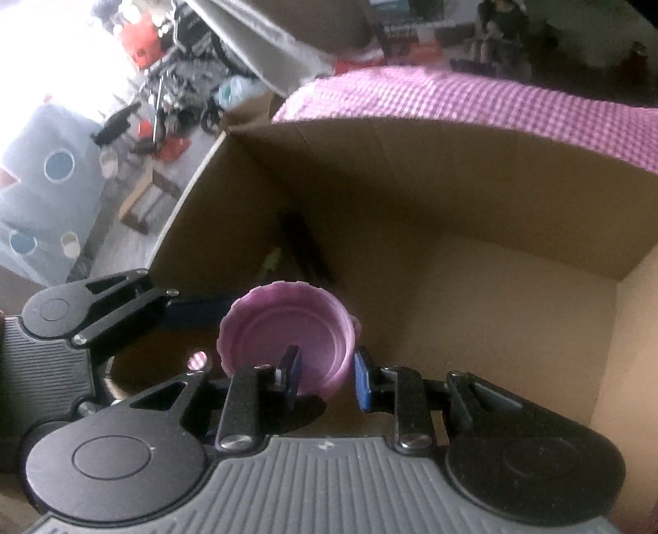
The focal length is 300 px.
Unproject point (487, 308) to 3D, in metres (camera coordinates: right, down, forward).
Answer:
(0.110, 0.021, 0.192)

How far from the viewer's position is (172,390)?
74mm

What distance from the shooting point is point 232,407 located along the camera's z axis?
70 millimetres

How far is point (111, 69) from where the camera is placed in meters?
1.227

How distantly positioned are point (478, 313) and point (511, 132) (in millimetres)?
124

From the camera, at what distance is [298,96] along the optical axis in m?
0.386

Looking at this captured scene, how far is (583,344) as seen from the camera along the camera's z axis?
0.151m

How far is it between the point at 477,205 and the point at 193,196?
0.632ft

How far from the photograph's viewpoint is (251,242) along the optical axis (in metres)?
0.256

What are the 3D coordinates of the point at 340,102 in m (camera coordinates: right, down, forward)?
(0.016, -0.219, 0.340)

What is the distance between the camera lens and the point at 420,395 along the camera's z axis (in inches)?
2.94

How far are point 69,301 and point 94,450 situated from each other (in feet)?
0.423

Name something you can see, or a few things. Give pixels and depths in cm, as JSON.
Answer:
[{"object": "box", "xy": [452, 185], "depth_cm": 16.9}, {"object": "lid", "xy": [284, 329], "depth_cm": 14.7}]

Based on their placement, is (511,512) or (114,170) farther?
(114,170)

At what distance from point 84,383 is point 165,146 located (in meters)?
1.772

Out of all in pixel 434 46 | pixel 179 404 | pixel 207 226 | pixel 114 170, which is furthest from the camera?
pixel 114 170

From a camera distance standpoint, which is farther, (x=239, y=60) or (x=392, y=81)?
(x=239, y=60)

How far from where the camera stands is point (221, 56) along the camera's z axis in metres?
1.130
